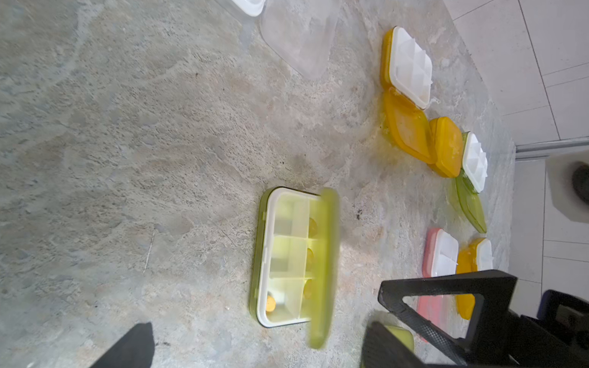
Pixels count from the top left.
**Question:** Along the viewing direction, how far away is the spot at pixel x=108, y=67?
[1] 7.8 cm [2] 19.8 cm [3] 31.5 cm [4] 12.4 cm
**Answer:** [4]

**Question:** How far is the spot at pixel x=337, y=216 from where the picture was taken?
[1] 24.6 cm [2] 7.0 cm [3] 13.1 cm [4] 3.8 cm
**Answer:** [1]

**Question:** From the camera, how far is the spot at pixel x=243, y=38?
[1] 12.1 cm [2] 18.5 cm [3] 28.3 cm [4] 7.9 cm
**Answer:** [2]

**Question:** The spot at pixel x=108, y=67 from the spot at pixel x=337, y=216, distance?
[1] 9.5 cm [2] 20.3 cm
**Answer:** [2]

**Question:** What's the camera depth reading for the spot at pixel x=535, y=248?
[1] 34.8 cm [2] 68.8 cm
**Answer:** [2]

**Question:** Identify the one closer to the camera: the spot at pixel x=0, y=364 or the spot at pixel x=231, y=304.
[1] the spot at pixel x=231, y=304 [2] the spot at pixel x=0, y=364
**Answer:** [2]

